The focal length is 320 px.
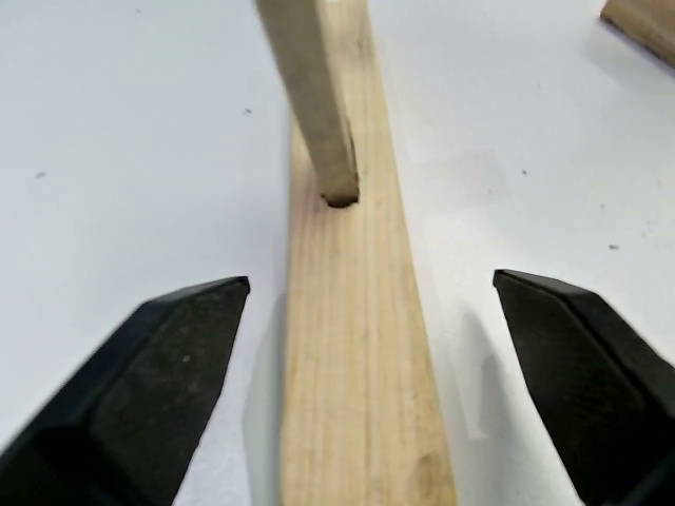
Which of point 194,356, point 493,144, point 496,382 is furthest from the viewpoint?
point 493,144

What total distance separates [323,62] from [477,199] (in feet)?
0.30

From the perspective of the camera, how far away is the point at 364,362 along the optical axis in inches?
3.32

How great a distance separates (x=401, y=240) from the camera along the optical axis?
3.91 inches

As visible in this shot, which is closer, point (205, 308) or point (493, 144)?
point (205, 308)

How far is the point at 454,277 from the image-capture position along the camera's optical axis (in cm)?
11.7

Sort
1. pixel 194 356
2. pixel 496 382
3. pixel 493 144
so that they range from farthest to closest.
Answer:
pixel 493 144, pixel 496 382, pixel 194 356

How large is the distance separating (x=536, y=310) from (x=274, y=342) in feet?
0.26

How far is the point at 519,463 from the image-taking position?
3.51 inches

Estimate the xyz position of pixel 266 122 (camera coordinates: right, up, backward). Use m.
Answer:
(-0.042, 0.074, -0.160)

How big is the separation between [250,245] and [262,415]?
6.3 cm

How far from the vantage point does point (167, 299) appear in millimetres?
66

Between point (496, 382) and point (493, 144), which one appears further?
point (493, 144)

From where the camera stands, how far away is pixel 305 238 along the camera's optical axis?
0.10 m

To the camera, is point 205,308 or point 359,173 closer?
point 205,308

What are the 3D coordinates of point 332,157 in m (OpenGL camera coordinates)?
(-0.005, 0.031, -0.087)

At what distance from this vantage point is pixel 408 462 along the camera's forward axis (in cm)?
7.3

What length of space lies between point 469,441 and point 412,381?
0.03 metres

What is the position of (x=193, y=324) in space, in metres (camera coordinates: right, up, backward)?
(-0.034, -0.012, -0.069)

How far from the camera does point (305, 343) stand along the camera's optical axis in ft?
0.29

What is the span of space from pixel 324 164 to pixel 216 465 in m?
0.09

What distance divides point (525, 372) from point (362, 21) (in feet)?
0.54

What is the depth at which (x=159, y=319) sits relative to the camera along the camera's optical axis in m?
0.06
